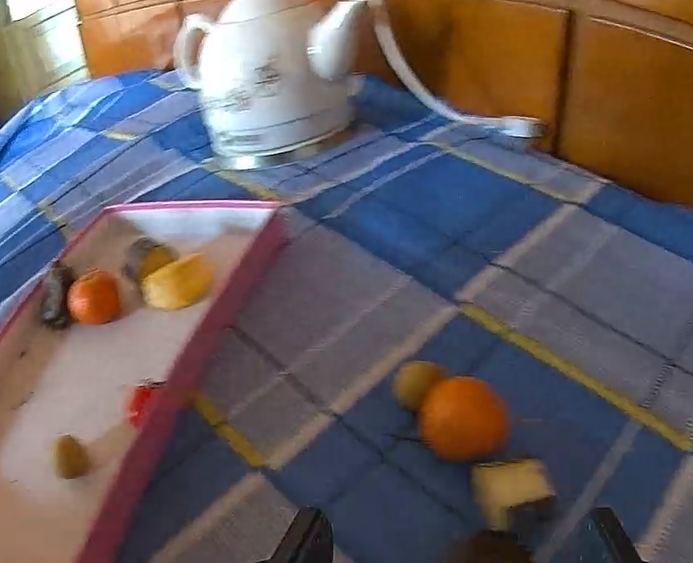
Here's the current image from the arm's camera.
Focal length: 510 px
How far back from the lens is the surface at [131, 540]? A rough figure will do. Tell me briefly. The surface at [131, 540] sits about 221 mm away.
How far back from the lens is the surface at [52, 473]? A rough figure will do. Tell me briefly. The surface at [52, 473] sits about 256 mm away.
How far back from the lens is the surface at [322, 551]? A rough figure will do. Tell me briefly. The surface at [322, 551] sits about 101 mm away.
